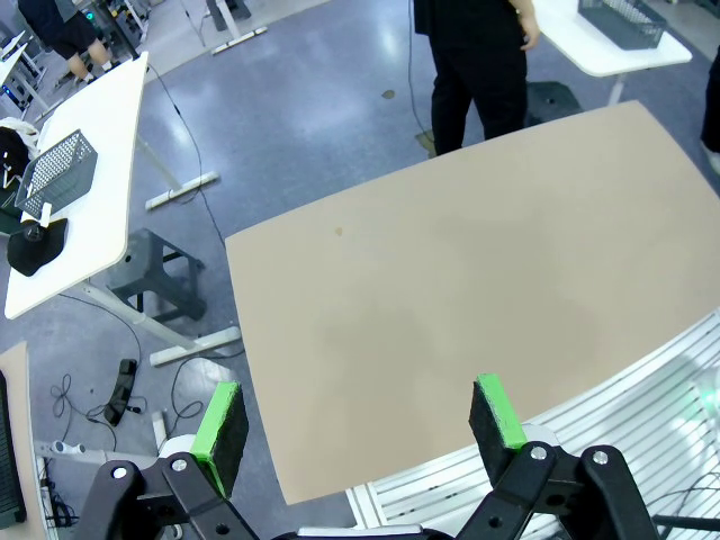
What distance separates pixel [563, 237] from the camera, in m? 0.774 m
What distance separates pixel [342, 43] from the camera, in m? 2.628 m
What distance separates pixel [677, 477] from the camera, in m? 0.625 m
What distance separates pixel [65, 219] from the camera, in m? 1.065 m
What distance separates pixel [692, 110] from the camera, in m? 1.914 m
